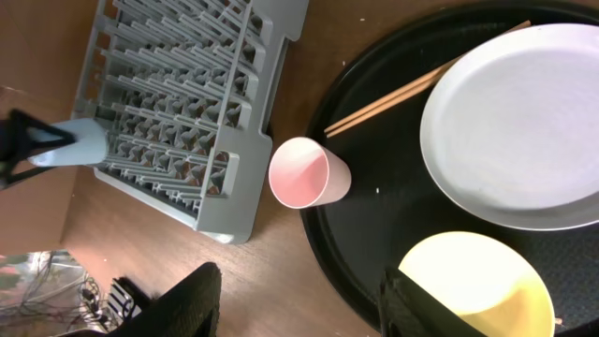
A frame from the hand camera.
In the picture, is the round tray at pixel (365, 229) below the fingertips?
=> no
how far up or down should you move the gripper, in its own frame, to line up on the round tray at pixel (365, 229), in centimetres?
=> 15.1 centimetres down
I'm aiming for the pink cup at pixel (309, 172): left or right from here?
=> right
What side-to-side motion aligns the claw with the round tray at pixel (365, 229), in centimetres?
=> 8.2 centimetres right
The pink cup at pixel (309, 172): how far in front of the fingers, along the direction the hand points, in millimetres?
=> approx. 263 millimetres
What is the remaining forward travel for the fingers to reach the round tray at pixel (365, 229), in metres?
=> approx. 0.233 metres
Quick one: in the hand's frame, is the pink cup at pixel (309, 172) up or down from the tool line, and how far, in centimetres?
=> 8.8 centimetres down
